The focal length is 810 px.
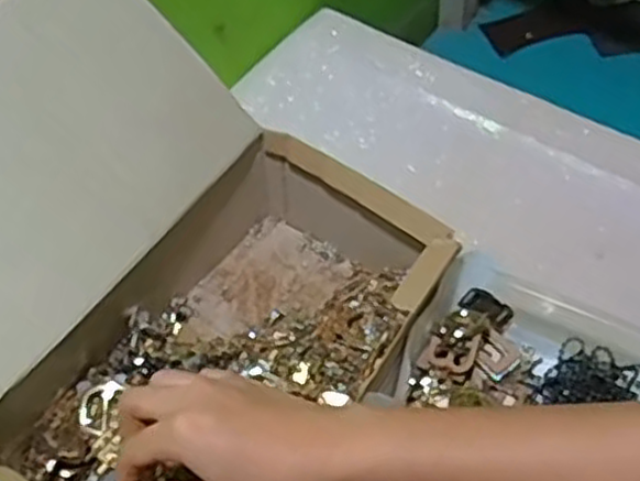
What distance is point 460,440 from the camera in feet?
1.251

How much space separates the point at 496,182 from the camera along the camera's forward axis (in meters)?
0.781

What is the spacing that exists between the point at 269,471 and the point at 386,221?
0.974 ft

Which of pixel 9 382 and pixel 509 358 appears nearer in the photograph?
pixel 9 382

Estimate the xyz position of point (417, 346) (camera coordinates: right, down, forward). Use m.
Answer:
(0.077, 0.084, 0.626)

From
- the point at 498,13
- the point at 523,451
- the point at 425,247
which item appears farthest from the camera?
the point at 498,13

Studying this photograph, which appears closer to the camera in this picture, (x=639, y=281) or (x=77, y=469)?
(x=77, y=469)

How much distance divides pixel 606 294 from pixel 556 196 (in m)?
0.112

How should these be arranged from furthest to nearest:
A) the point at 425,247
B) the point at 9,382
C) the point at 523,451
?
1. the point at 425,247
2. the point at 9,382
3. the point at 523,451

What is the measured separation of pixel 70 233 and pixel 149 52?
153mm

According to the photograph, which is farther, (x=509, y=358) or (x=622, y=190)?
(x=622, y=190)

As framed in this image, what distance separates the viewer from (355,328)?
2.142 feet

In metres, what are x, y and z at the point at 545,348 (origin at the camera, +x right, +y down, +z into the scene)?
(0.188, 0.090, 0.652)

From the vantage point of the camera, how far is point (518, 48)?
3.741 ft

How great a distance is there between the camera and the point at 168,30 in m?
0.662

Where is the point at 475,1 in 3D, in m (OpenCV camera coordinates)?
(0.215, -0.320, 1.137)

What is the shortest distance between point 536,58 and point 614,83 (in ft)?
0.363

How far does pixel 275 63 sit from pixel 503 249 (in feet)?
1.059

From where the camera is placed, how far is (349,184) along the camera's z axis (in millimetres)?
654

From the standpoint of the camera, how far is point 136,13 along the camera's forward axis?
2.143 feet

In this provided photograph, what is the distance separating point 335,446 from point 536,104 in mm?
540

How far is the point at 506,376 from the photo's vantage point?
2.074 ft

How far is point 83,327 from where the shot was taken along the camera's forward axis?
0.615 m
